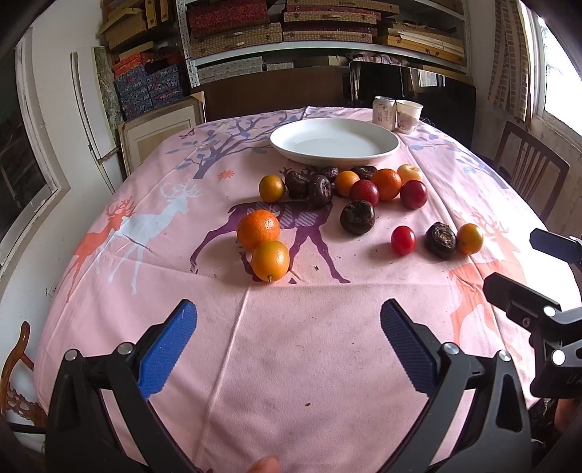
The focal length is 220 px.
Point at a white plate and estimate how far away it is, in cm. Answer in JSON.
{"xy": [314, 142], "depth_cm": 44.5}
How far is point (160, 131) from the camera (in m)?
1.110
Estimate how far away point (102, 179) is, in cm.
103.3
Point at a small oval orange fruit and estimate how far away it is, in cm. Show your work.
Location: (269, 263)
Opposite edges: (267, 281), (273, 240)
Size in the image = sqrt((273 - 267)**2 + (281 - 240)**2) = 41 px
Real size ~ 3.8 cm
Depth = focal length * real size / size in the image = 220 * 3.8 / 41 = 20.4 cm
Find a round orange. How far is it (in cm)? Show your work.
Location: (259, 227)
Opposite edges: (237, 237), (277, 220)
Size in the image = sqrt((277 - 237)**2 + (237 - 220)**2) = 43 px
Real size ~ 4.5 cm
Depth = focal length * real size / size in the image = 220 * 4.5 / 43 = 23.0 cm
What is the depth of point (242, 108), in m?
1.147
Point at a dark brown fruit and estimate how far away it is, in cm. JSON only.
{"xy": [358, 215], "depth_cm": 24.0}
